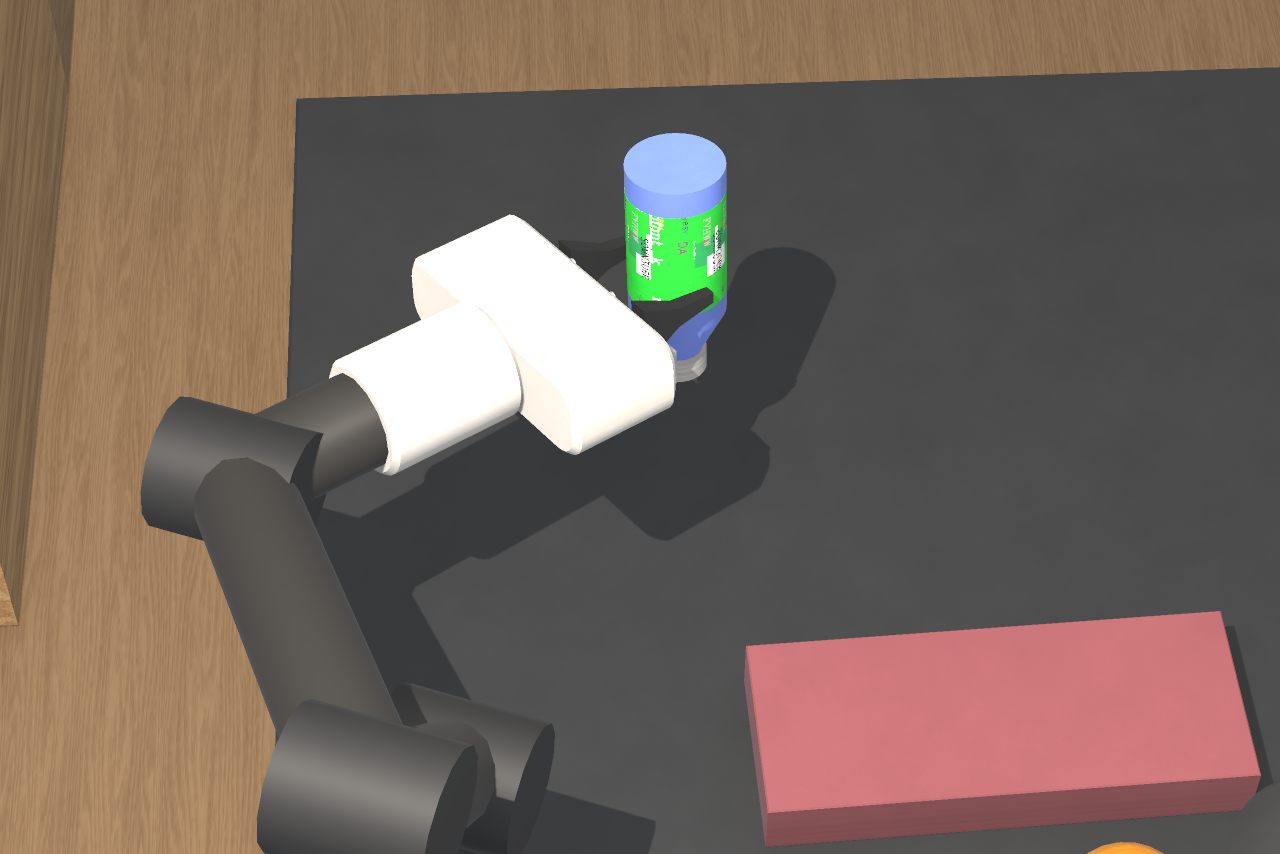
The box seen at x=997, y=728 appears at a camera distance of 158 cm.
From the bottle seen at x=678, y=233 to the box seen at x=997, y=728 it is 31 cm.
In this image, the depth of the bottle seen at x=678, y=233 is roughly 153 cm.
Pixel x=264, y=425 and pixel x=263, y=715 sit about 108 cm from each other.
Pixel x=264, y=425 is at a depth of 145 cm.
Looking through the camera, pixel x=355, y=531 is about 170 cm away.
